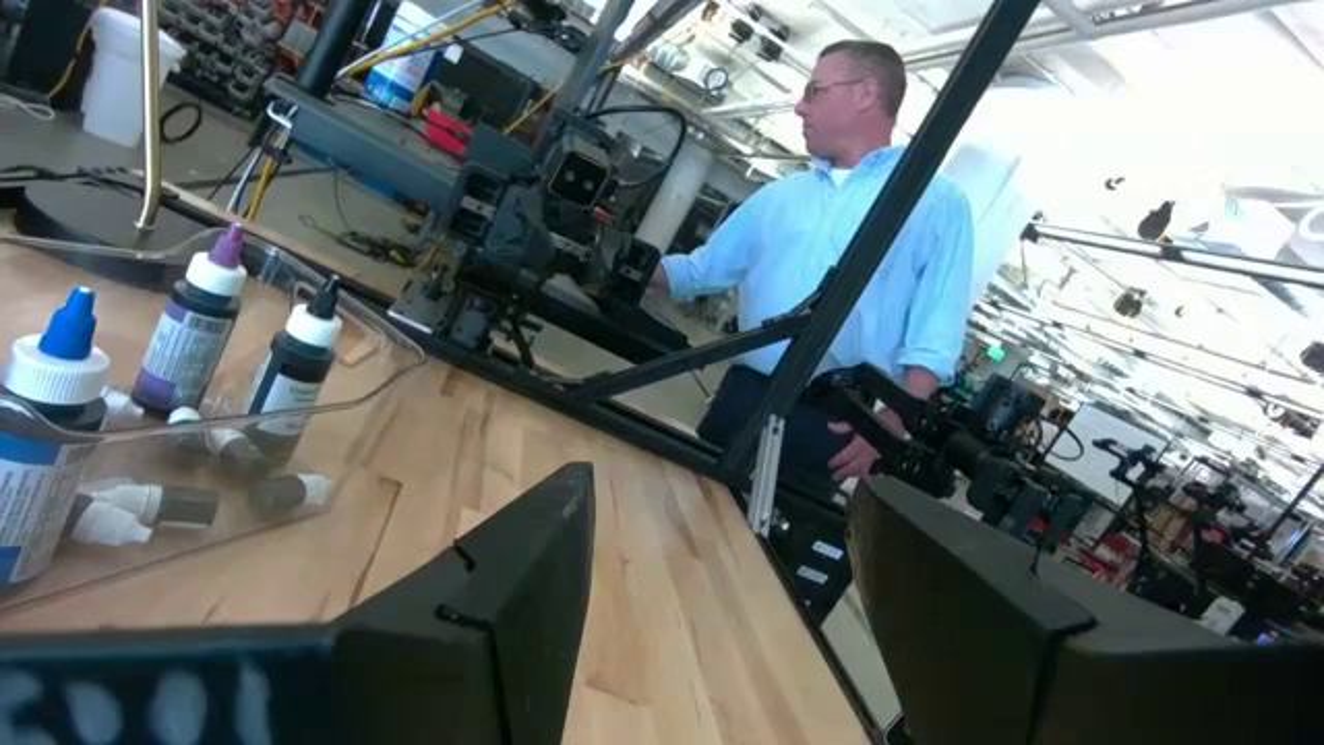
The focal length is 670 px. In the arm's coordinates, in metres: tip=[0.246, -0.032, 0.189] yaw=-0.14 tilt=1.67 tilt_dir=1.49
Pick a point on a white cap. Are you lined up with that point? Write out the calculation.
White cap: at (56, 381)
Spot straight below the gripper: below the picture
Offset right in the picture ≈ -0.177 m
Offset up in the picture ≈ 0.102 m
Picture right, in the arm's axes = (cos(yaw), sin(yaw)) = (cos(-0.14), sin(-0.14)) = (0.990, -0.140)
Picture up, in the arm's axes = (-sin(yaw), cos(yaw)) = (0.140, 0.990)
Move = offset right × picture right + offset up × picture up = -0.177 × (0.990, -0.140) + 0.102 × (0.140, 0.990) = (-0.161, 0.126) m
New position = tip + move = (0.246, -0.032) + (-0.161, 0.126) = (0.085, 0.094) m
Length of the move = √((-0.161)² + 0.126²) = 0.204 m
Lined up (within 0.02 m)? 0.204 ≥ 0.02, so no
